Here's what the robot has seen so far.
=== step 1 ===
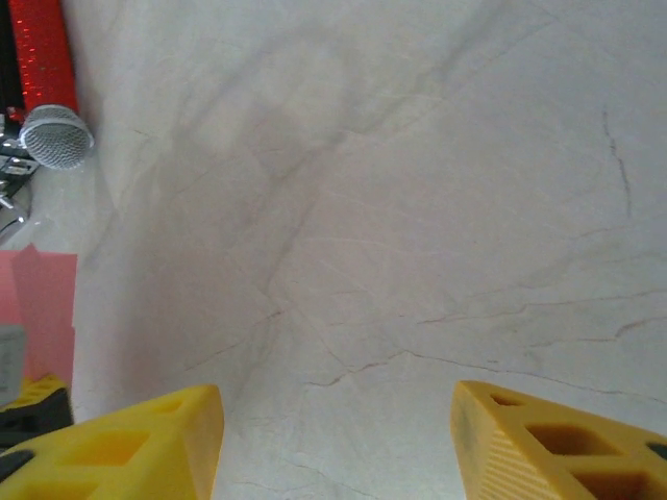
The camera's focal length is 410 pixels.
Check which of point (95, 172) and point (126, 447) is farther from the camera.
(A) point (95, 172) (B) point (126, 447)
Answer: A
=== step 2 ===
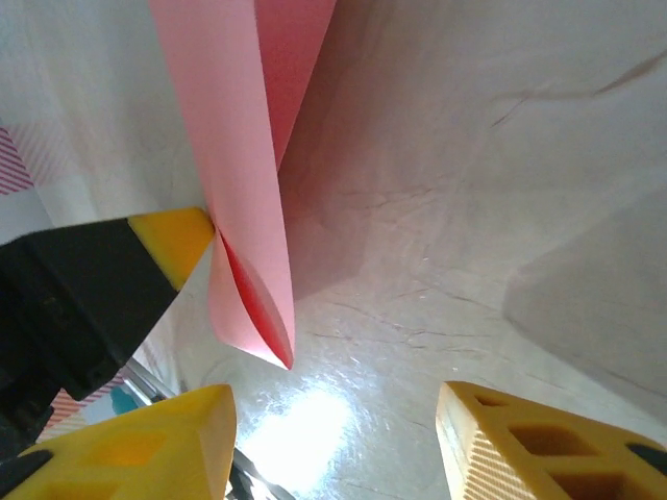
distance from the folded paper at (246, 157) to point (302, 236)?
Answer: 0.034 m
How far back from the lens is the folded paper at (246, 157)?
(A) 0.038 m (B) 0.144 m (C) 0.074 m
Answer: B
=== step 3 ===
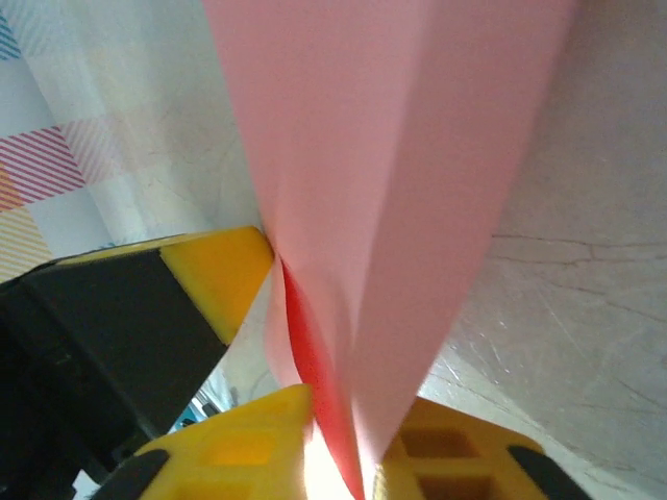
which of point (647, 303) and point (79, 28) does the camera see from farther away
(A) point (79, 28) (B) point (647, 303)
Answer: A
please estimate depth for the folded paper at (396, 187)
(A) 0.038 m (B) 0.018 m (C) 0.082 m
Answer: C
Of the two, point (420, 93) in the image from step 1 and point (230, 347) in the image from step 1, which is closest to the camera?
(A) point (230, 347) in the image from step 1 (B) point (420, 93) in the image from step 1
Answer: B
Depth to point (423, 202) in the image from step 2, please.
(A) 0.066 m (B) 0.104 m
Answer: B
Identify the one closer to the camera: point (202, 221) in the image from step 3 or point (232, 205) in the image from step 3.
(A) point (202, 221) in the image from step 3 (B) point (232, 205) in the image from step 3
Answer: B
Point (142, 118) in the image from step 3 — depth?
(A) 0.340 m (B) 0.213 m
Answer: B
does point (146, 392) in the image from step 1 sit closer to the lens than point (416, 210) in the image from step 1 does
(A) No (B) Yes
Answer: A
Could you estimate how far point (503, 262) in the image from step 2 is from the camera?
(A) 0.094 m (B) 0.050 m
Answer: A
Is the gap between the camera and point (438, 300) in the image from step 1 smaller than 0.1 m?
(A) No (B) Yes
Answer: A
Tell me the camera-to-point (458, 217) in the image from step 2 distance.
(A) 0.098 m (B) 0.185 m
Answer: A
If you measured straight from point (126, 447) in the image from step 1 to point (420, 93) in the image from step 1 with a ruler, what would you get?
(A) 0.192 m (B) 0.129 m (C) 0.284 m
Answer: A
